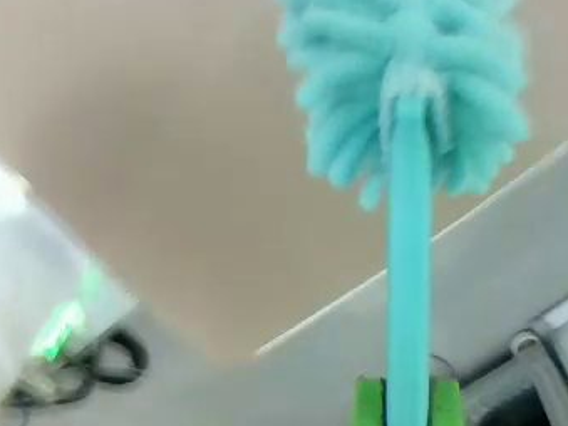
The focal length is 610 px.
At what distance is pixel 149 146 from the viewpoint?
16.93 inches

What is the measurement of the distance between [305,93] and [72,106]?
0.33 metres

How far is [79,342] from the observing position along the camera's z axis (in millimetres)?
644

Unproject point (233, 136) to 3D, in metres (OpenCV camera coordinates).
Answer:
(-0.036, -0.053, 0.424)

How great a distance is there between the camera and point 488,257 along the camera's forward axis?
141.1 centimetres

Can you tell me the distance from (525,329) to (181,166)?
4.346 feet

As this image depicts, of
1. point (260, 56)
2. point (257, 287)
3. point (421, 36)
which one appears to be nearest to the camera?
point (421, 36)

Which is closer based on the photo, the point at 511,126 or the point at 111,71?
the point at 511,126

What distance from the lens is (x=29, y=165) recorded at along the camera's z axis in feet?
1.44

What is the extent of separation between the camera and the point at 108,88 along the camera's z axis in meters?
0.41

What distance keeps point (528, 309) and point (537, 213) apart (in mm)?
281

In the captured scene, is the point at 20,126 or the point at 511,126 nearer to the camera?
the point at 511,126

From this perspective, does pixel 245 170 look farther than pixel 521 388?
No

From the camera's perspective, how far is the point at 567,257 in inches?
55.00

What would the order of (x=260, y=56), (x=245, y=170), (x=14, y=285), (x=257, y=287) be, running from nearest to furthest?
(x=260, y=56) < (x=245, y=170) < (x=257, y=287) < (x=14, y=285)

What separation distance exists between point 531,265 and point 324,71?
142.5cm

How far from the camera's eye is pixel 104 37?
396 millimetres

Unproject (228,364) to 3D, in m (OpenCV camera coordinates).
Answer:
(-0.050, 0.131, 0.514)

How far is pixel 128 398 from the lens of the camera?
67.84 inches

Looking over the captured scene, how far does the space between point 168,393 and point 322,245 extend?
1.40 m

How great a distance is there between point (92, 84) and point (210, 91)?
8.6 centimetres

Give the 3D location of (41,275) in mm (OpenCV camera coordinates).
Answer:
(-243, 60, 569)

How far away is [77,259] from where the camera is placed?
2.020 feet
